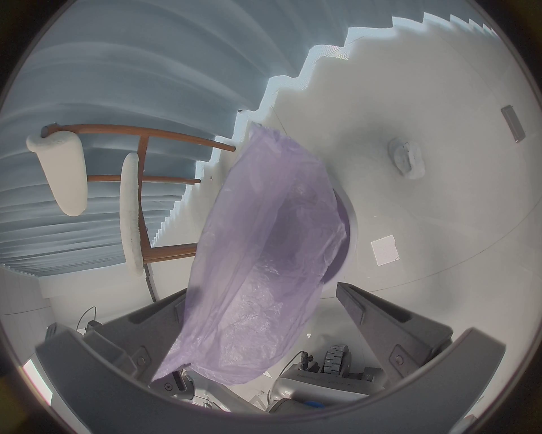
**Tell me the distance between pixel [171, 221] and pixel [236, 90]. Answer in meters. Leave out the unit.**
1.221

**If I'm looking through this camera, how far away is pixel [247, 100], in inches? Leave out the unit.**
18.0

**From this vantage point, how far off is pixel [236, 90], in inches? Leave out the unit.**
15.9

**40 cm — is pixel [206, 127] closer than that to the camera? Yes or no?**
no

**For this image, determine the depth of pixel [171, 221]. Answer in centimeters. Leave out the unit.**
119.7

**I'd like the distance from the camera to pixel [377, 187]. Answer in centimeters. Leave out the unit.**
34.2

